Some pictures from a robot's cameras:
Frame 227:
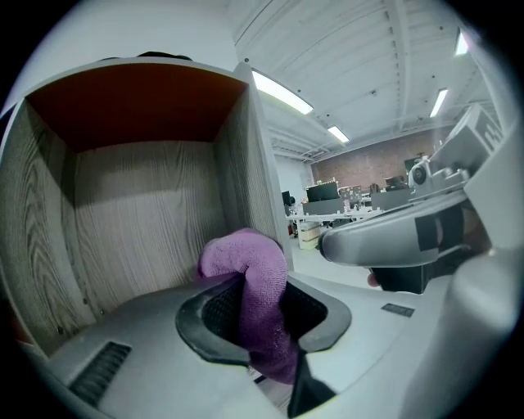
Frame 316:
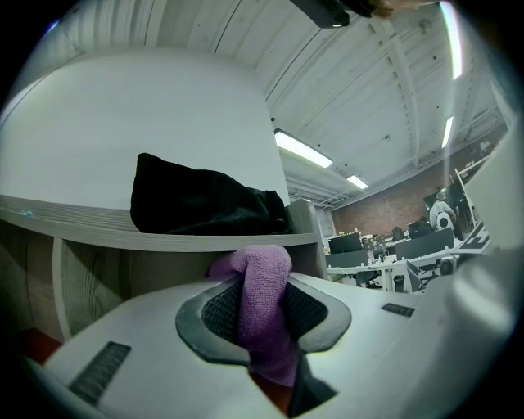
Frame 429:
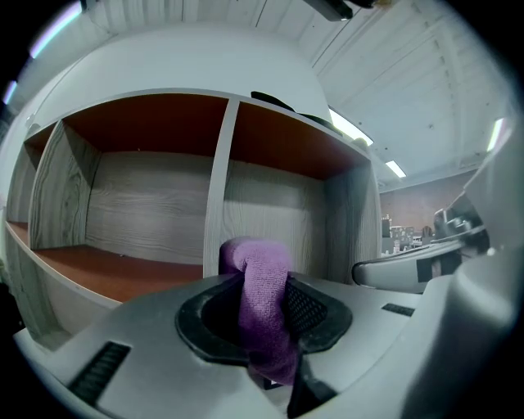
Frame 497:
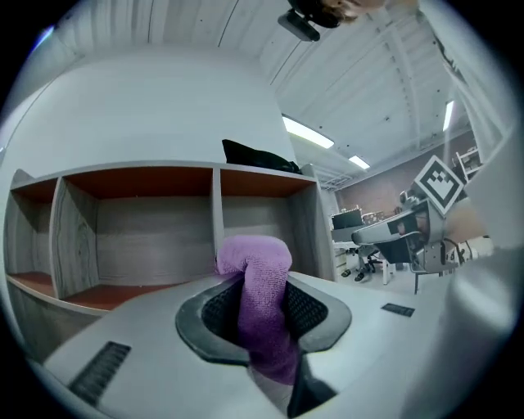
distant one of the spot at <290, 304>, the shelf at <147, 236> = shelf at <147, 236>
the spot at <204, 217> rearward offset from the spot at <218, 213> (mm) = 115
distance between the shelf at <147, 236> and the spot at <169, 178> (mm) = 154
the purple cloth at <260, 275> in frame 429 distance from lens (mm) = 72
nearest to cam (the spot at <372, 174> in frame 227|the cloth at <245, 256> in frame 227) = cloth at <245, 256> in frame 227
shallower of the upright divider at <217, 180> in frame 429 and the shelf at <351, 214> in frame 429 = upright divider
